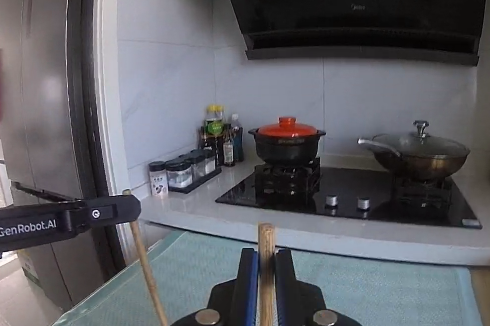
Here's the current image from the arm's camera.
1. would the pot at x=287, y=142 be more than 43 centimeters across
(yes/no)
no
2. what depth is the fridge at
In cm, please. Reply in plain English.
The estimated depth of the fridge from the camera is 79.8 centimeters.
